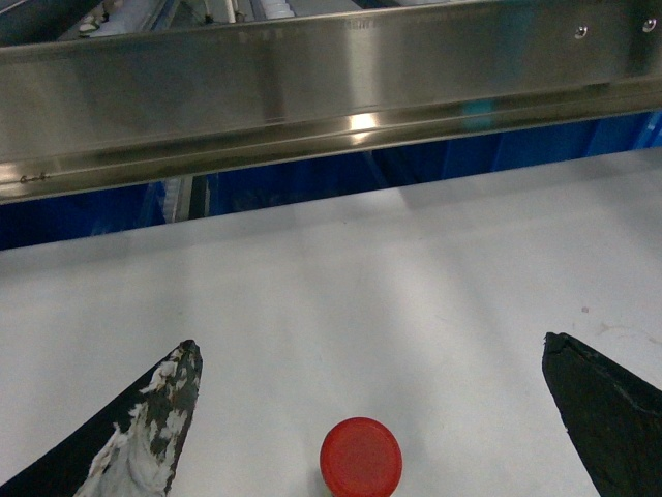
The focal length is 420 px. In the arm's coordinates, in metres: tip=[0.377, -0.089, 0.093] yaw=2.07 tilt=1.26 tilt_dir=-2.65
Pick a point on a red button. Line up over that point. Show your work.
Red button: at (359, 456)
Going straight down, the gripper lands at: (361, 475)
Error right in the image ≈ 0.000 m
Error up in the image ≈ 0.008 m
Image right, in the arm's axes = (cos(yaw), sin(yaw)) = (cos(2.07), sin(2.07)) = (-0.479, 0.878)
Image up, in the arm's axes = (-sin(yaw), cos(yaw)) = (-0.878, -0.479)
Move = error right × image right + error up × image up = 0.000 × (-0.479, 0.878) + 0.008 × (-0.878, -0.479) = (-0.007, -0.004) m
New position = tip + move = (0.377, -0.089) + (-0.007, -0.004) = (0.370, -0.093) m
Distance to move = √((-0.007)² + (-0.004)²) = 0.008 m
Lined up before the move (within 0.02 m)? 0.008 < 0.02, so yes
